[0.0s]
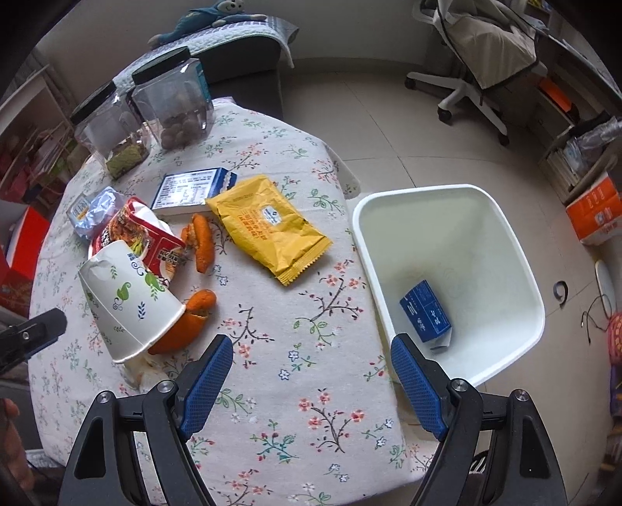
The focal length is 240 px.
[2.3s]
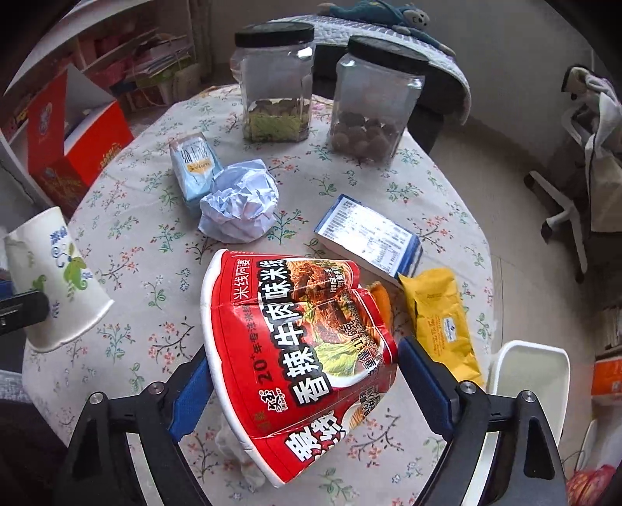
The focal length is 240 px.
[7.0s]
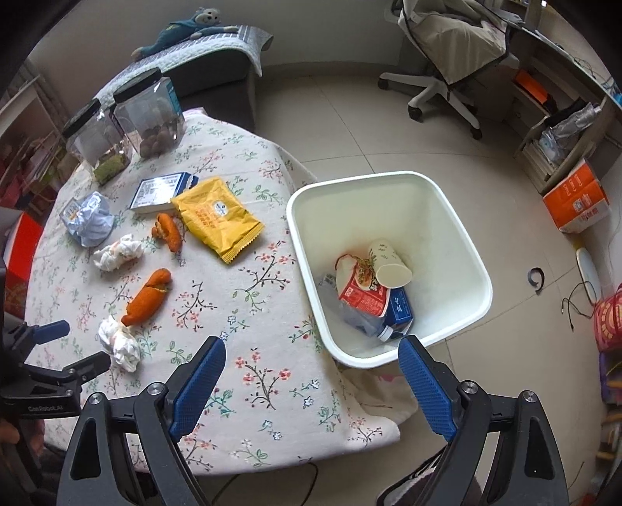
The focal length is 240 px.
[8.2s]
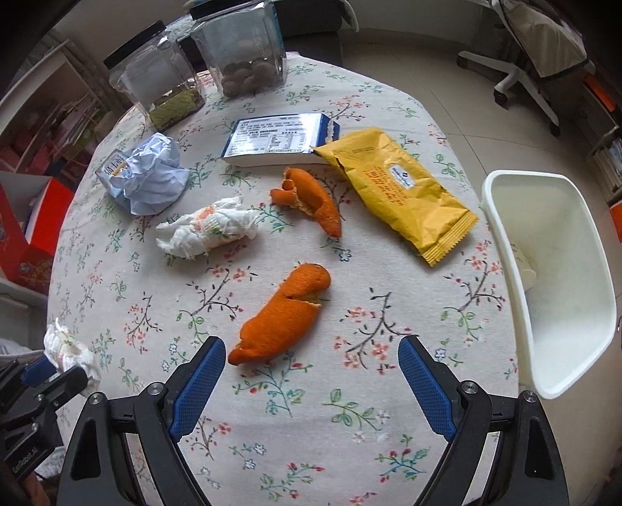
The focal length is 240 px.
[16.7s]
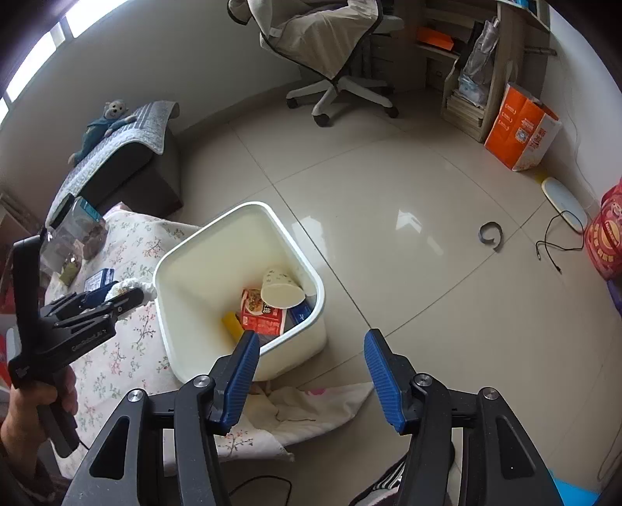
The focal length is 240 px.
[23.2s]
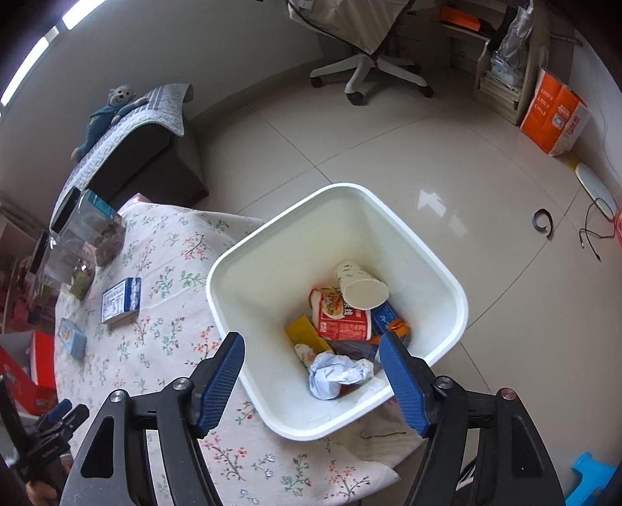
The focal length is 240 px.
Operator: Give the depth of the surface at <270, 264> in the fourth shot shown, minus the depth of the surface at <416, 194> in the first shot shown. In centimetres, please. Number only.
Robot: -8.0
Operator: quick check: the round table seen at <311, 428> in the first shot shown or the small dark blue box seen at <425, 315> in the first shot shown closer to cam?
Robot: round table
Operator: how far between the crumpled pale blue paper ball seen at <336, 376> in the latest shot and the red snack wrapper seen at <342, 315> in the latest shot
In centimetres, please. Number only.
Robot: 9.7
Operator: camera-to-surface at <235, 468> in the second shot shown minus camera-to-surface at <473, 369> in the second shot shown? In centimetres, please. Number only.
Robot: -3.4
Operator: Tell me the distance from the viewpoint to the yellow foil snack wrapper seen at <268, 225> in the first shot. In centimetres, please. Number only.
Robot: 23.2
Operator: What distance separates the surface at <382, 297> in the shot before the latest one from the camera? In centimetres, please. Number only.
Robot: 53.0
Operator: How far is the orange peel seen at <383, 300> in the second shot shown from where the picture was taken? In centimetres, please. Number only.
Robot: 19.5
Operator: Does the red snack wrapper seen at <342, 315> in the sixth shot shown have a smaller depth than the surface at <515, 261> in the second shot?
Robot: yes
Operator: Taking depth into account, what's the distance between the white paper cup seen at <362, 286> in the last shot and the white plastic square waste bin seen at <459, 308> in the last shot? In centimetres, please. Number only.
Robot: 18.2
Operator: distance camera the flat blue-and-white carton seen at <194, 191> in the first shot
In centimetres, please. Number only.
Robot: 24.3
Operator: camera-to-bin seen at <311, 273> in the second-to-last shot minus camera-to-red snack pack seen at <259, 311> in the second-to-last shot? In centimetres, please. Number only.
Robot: -16.6
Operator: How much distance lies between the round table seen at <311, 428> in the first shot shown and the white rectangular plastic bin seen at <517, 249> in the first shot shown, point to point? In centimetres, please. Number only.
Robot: 31.6
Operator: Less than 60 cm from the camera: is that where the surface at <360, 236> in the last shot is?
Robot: yes
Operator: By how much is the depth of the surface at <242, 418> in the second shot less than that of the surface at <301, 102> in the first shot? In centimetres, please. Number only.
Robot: 69.7
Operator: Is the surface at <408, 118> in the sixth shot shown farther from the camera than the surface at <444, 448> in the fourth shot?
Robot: yes
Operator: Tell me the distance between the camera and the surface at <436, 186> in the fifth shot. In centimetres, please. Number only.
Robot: 65.7
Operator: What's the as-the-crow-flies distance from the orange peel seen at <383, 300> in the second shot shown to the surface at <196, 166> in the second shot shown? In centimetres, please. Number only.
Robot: 23.9
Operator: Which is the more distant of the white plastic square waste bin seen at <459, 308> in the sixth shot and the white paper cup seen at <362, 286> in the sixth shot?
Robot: white paper cup
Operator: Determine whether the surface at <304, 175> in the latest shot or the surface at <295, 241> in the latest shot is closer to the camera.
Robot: surface at <295, 241> in the latest shot
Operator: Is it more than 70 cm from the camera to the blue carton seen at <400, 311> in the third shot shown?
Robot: no
